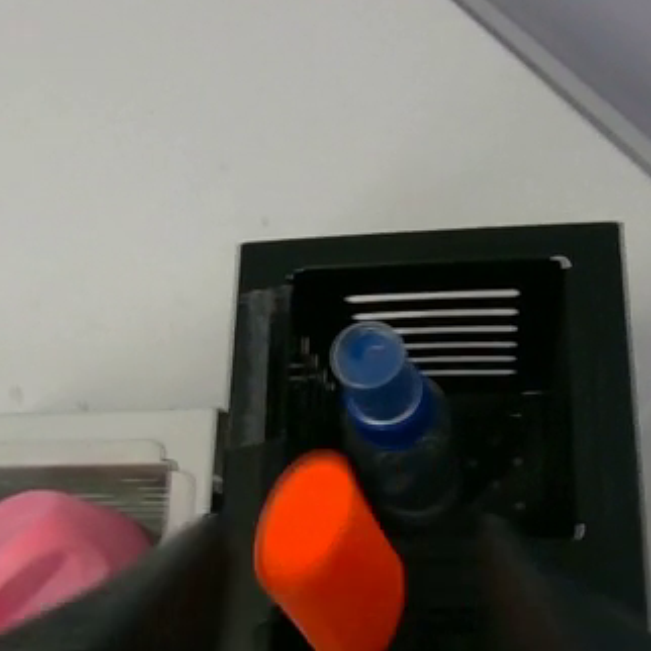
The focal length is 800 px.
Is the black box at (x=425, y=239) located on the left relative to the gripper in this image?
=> no
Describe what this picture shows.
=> A blurry view from above shows a bottle with a blue top in a black slotted container on a pale surface, with a bright orange object in front and something pink in a light-coloured container to the left.
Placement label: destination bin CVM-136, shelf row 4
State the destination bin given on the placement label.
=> CVM-136
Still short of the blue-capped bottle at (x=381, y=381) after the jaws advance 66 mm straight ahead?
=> no
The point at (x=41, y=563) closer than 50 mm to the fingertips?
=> no
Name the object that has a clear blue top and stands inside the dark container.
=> It looks like a bottle.
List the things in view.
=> A bottle, a black container with slots, a bright orange rounded object, a pink object and a light-coloured container on a pale surface.
